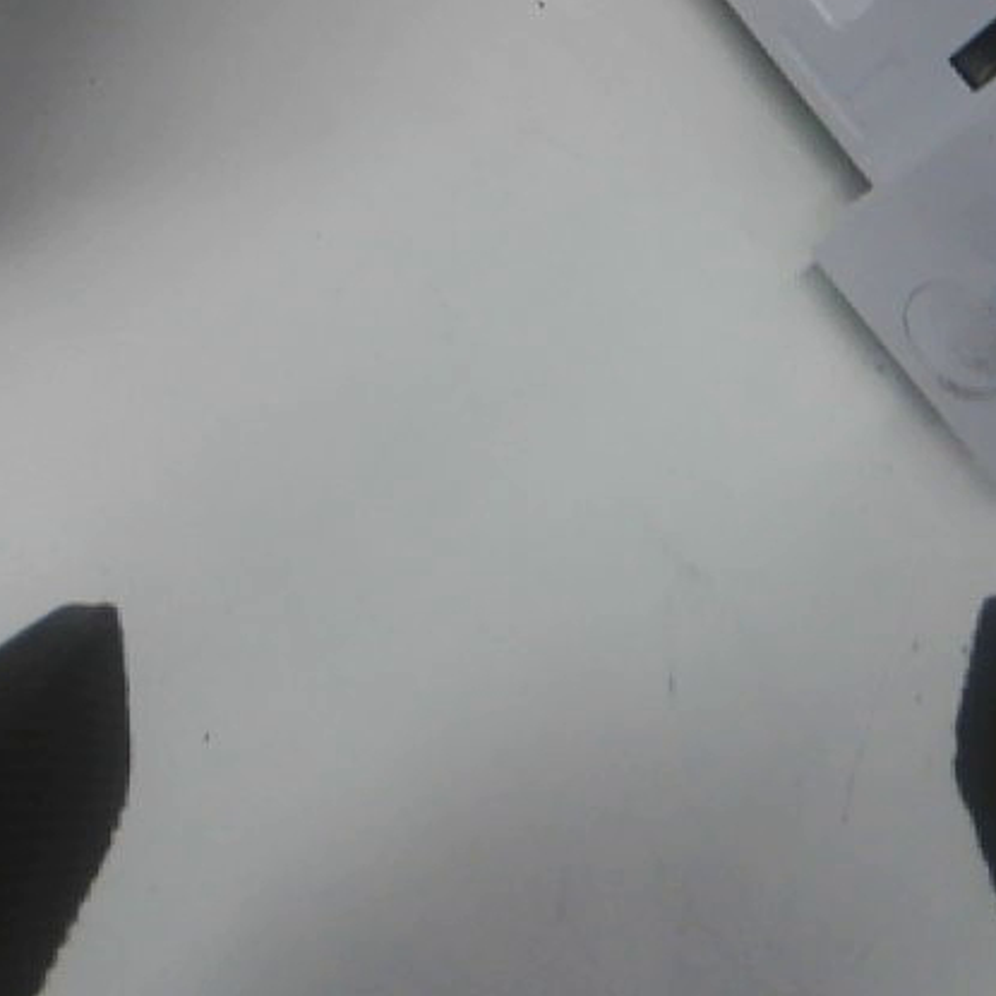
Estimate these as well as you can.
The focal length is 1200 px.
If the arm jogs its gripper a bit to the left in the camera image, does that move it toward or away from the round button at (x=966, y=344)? Away from.
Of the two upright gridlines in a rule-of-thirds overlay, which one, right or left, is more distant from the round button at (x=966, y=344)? Left.
